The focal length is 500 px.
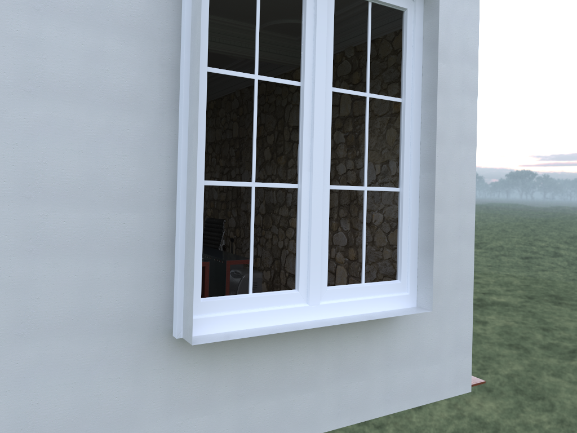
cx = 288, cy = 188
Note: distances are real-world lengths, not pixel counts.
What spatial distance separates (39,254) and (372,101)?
3190mm

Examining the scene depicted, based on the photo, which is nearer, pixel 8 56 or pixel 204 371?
pixel 8 56

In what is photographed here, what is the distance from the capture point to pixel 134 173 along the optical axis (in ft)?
7.62

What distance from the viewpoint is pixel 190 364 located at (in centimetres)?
247

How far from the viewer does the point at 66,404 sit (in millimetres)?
2176

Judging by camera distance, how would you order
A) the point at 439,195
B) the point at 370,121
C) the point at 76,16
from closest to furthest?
the point at 76,16 → the point at 439,195 → the point at 370,121

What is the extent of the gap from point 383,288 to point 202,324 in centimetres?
115

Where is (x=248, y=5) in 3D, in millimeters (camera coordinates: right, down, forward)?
(-348, -1604, 4370)

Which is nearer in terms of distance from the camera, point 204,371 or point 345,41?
point 204,371

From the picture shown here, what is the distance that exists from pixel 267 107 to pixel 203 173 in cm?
396

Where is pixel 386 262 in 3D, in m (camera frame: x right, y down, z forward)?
(0.85, 0.64, 4.31)

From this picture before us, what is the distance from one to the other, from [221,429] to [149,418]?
15.8 inches

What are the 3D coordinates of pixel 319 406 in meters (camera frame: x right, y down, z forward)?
(0.18, 1.26, 2.87)

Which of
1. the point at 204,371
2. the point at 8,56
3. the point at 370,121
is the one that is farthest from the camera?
the point at 370,121

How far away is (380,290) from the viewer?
2946 mm

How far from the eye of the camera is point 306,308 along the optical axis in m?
2.66

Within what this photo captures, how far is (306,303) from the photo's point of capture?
2679mm

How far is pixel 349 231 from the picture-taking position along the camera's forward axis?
15.6 feet

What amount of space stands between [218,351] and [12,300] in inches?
39.2

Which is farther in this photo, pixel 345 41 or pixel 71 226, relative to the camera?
pixel 345 41

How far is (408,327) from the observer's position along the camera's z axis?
3.23m

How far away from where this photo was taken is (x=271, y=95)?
20.1 ft

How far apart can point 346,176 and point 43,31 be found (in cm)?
320
